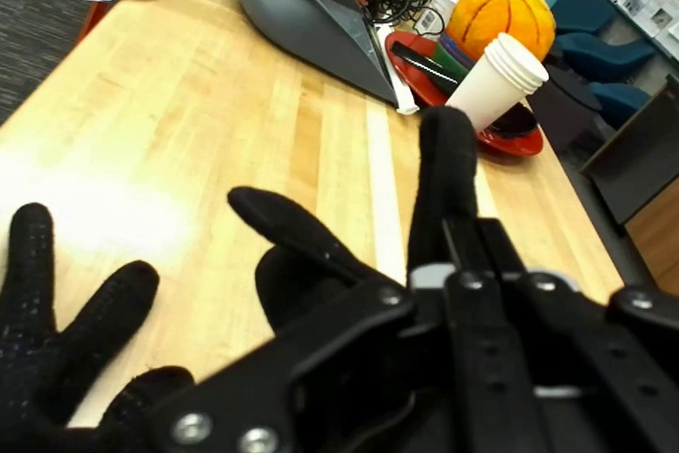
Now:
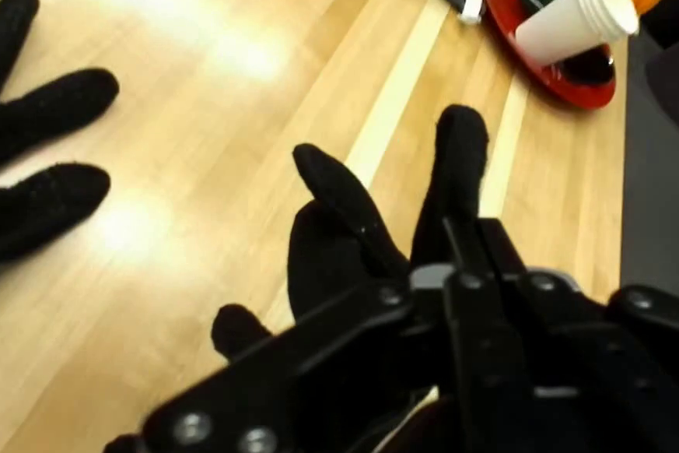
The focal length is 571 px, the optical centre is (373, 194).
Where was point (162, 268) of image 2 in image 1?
hidden
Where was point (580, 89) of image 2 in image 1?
[516, 142]
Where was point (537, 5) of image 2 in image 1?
[454, 81]
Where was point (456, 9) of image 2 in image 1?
[393, 105]
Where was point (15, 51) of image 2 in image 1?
[49, 273]
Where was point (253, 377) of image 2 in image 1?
on the gripper
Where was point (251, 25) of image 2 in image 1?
[240, 174]
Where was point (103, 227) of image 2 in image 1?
hidden
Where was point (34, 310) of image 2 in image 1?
out of view
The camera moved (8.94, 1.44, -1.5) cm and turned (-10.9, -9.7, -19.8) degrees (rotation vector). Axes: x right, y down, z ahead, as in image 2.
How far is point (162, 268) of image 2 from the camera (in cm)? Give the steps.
Same point in image 1: hidden, so can't triangulate
Estimated depth ≈ 32.2 cm
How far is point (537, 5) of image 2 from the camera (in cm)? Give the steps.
Same point in image 1: (454, 81)
Lens distortion: small
With the camera's turn undone = (454, 81) rotated by (10.9, 9.7, 19.8) degrees = (619, 12)
Shift in x = 619 - 537 = 82 px
Pixels from centre = 619 - 373 = 246 px
Depth = (focal length * move right - pixels from centre * move ahead) / shift = (571 * 8.94 - 246 * (-1.5)) / 82 = (5104.74 - (-369)) / 82 = 5473.74 / 82 = 66.8 cm
